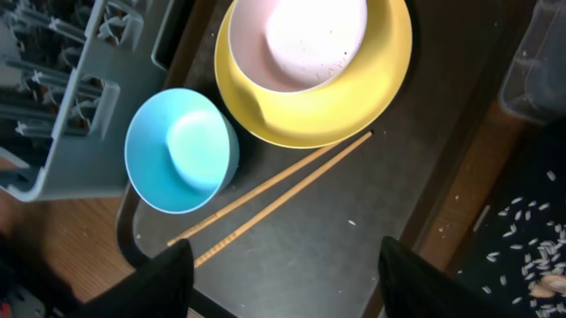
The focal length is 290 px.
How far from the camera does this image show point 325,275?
0.274 meters

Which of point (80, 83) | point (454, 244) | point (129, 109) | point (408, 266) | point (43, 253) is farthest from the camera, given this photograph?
point (43, 253)

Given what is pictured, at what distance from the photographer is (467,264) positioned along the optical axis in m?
0.239

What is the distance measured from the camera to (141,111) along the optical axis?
0.286m

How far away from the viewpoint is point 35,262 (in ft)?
1.293

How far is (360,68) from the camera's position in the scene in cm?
26.4

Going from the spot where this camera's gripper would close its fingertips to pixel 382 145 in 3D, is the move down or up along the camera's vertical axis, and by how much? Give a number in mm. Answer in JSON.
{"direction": "up", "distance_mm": 46}

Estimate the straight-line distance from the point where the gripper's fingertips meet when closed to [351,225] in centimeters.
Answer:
18.8

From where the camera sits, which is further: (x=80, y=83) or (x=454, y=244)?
(x=80, y=83)

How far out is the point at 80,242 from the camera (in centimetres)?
37.1

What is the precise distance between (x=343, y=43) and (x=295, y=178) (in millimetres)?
137

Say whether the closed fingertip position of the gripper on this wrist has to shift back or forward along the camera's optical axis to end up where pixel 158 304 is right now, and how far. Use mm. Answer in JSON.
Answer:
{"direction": "back", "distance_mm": 21}

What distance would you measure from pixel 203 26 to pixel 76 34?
0.124 meters

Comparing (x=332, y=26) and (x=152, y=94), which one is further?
(x=152, y=94)

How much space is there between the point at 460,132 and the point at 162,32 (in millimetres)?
305

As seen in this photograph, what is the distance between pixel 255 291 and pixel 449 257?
18.6 cm

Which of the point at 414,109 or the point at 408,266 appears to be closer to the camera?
the point at 408,266

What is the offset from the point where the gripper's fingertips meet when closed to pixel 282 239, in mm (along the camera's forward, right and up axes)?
(193, 2, -48)

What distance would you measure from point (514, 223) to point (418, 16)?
0.634 ft

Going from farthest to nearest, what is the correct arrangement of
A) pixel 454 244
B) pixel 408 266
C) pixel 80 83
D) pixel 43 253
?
pixel 43 253, pixel 80 83, pixel 454 244, pixel 408 266

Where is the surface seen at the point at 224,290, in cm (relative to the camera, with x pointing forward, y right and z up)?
(30.6, -6.0, -14.2)

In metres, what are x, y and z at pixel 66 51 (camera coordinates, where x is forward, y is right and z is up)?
(0.355, -0.267, 0.133)

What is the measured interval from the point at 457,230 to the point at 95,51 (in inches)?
13.83

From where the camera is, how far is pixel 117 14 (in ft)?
0.870

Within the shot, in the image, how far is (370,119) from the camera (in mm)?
250

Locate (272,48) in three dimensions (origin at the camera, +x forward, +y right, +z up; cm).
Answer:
(28.9, -0.8, 11.0)

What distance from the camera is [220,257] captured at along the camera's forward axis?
30.8 cm
